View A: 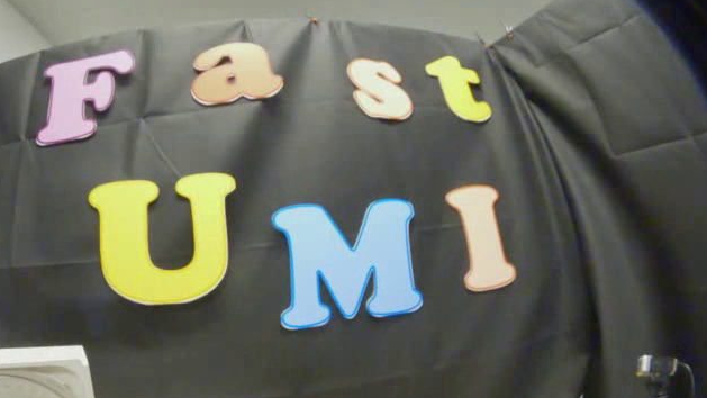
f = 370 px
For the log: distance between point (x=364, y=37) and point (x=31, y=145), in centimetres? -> 107.3 cm
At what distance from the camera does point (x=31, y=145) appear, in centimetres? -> 67.4 cm
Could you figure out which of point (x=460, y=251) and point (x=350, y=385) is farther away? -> point (x=460, y=251)
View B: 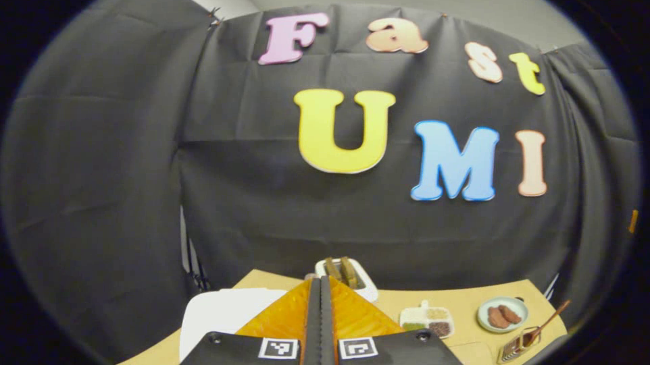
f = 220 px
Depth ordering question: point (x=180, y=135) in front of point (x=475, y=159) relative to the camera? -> no
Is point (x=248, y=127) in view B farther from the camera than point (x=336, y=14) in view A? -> no
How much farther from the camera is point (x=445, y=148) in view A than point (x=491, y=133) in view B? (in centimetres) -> 37.6 cm
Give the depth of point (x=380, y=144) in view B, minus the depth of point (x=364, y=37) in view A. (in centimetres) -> -36.4 cm
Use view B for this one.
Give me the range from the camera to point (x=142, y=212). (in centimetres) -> 58.5 cm
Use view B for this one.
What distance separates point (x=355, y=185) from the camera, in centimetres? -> 74.2 cm
